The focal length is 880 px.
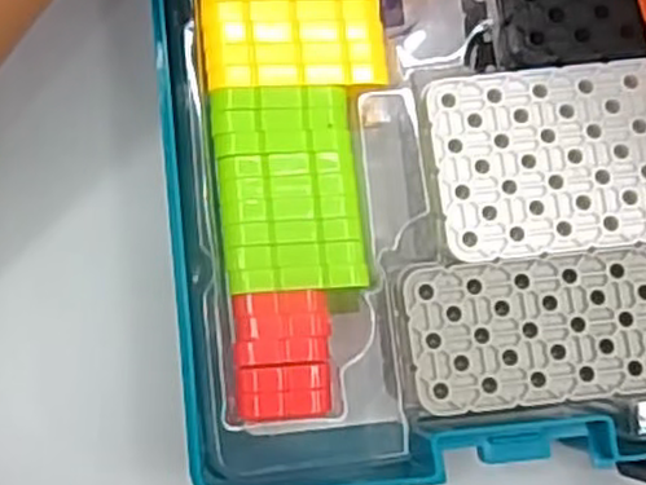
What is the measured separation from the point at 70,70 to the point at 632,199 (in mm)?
169

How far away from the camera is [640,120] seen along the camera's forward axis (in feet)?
0.81

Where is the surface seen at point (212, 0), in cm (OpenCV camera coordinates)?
(-3.0, -6.7, 23.9)

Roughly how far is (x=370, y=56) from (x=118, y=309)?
10.7 centimetres

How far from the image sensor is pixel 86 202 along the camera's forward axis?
0.27 meters

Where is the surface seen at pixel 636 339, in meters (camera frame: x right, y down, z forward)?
(0.081, 0.025, 0.239)

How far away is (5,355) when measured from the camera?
0.26 metres

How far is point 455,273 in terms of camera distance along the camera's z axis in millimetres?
236

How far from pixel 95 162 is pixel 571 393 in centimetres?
15.3

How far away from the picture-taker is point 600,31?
0.25 meters

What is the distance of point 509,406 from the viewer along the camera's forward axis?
23.2cm

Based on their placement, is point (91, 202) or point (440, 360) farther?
point (91, 202)

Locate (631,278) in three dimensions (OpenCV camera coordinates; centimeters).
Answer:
(8.1, 0.9, 24.1)

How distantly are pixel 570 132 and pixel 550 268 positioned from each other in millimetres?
38

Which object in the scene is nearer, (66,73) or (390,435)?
(390,435)

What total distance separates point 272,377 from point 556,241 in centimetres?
8.3

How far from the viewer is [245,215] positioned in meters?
0.23

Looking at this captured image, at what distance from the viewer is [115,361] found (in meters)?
0.26

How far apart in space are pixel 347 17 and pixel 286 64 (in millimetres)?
22

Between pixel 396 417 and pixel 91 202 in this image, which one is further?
pixel 91 202

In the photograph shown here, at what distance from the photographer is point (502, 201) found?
0.24m
